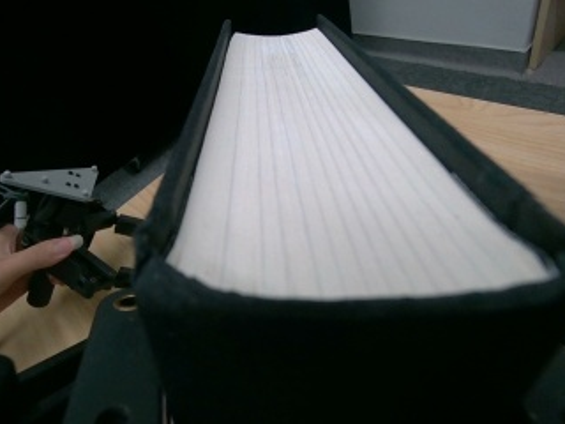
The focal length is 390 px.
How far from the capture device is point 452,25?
4.877ft

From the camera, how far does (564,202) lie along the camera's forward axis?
0.356 meters

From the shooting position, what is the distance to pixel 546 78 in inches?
53.66

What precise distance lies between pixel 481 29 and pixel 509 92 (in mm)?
265

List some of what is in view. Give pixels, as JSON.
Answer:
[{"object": "book", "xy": [323, 166]}]

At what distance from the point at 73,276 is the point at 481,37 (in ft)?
5.235

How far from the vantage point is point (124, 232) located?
0.448 meters

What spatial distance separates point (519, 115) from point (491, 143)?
56mm

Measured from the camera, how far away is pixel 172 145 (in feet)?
5.618

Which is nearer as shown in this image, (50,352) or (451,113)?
(50,352)

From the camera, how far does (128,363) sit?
0.062 meters

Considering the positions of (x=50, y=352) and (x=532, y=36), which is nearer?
(x=50, y=352)

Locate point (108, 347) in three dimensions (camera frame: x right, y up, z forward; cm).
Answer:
(-3.1, -2.4, 6.5)

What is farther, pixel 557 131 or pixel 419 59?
pixel 419 59

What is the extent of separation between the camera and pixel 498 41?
4.646 feet

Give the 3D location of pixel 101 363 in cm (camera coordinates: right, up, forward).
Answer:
(-3.0, -2.5, 6.2)

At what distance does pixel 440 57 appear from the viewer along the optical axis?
5.227 feet

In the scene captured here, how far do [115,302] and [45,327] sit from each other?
42.3 cm
